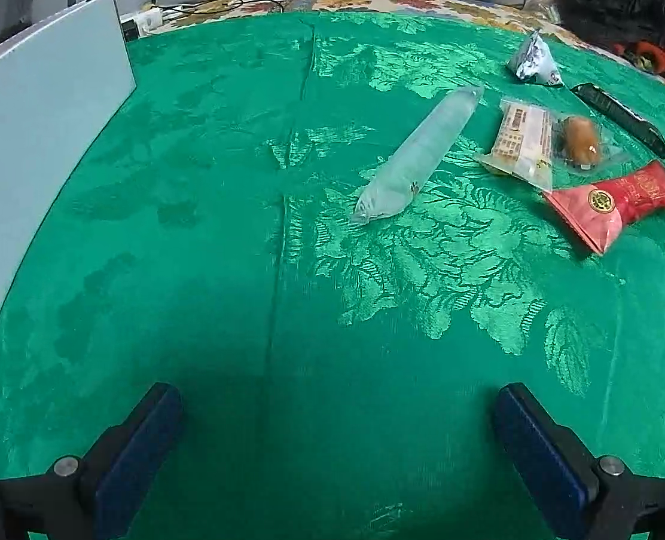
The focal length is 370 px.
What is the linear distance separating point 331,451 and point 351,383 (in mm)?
23

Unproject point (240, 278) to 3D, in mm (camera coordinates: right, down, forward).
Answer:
(-36, 3, 140)

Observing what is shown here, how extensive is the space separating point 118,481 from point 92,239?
0.134 metres

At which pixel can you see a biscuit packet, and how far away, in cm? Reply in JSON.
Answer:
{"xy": [519, 140], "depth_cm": 17.6}

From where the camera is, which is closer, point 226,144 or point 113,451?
point 113,451

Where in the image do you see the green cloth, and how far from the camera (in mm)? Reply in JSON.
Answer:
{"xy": [331, 289], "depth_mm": 137}

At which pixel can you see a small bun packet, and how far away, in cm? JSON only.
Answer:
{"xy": [580, 137], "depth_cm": 18.6}

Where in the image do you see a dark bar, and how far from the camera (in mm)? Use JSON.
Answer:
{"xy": [622, 119], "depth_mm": 232}

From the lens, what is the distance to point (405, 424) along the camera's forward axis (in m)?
0.106

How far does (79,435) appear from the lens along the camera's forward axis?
100 millimetres

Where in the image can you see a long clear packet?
[422,149]

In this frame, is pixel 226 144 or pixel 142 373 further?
pixel 226 144

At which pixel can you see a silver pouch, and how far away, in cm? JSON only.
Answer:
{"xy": [534, 61], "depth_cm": 25.0}

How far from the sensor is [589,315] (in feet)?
0.414

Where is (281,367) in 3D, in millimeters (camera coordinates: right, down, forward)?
(-17, 32, 118)

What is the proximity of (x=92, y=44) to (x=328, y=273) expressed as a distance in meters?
0.263

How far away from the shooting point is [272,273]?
0.142 m

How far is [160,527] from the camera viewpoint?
0.275ft

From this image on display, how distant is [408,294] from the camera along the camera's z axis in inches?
5.31

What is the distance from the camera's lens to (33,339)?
0.122 meters

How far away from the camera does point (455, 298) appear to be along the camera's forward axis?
0.438 feet

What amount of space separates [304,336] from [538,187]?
0.430ft

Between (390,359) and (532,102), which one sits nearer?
(390,359)
